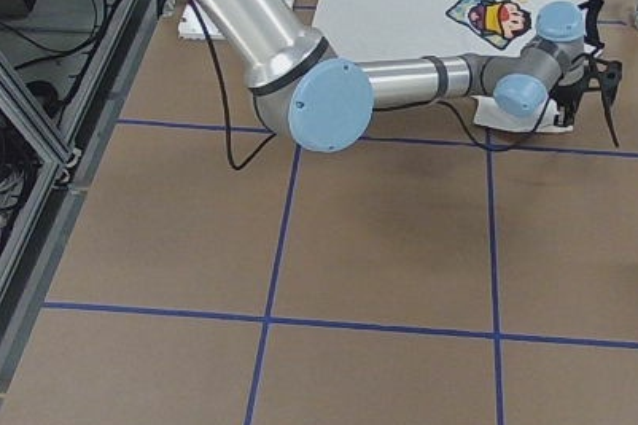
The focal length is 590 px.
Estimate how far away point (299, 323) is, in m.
1.020
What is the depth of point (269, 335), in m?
1.005
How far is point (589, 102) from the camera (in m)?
1.311
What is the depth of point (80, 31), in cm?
245.7
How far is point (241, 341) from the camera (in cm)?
100.1
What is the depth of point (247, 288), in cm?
105.7
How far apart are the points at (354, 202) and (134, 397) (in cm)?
50.0
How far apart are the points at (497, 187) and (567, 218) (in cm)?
14.7
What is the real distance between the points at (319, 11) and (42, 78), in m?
1.450
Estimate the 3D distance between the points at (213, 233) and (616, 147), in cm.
83.9
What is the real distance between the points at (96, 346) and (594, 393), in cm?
83.3
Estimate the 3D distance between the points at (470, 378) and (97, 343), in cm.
63.2
